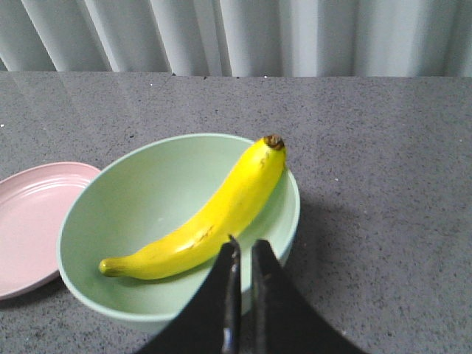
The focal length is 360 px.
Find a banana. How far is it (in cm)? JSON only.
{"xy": [238, 200], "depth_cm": 31.4}
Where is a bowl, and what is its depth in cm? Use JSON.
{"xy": [155, 187], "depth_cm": 38.2}
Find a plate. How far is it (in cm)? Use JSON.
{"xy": [38, 195], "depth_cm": 47.8}
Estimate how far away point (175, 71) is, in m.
0.71
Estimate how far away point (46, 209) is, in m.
0.46
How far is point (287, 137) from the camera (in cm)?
50.4
